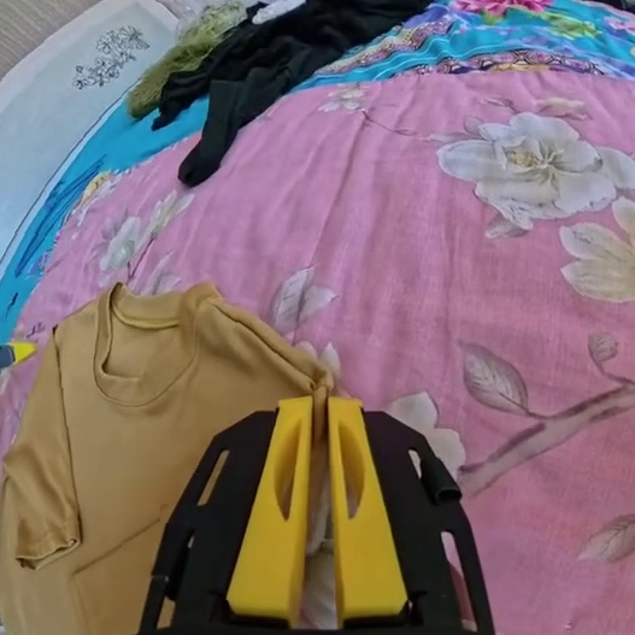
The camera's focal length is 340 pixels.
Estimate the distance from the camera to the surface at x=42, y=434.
279 millimetres.

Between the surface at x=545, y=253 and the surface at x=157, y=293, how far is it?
290 millimetres.

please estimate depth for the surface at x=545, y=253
145 millimetres.

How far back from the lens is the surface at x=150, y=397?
235 millimetres.

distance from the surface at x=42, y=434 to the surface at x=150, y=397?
185 millimetres.

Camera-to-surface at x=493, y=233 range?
162 millimetres.

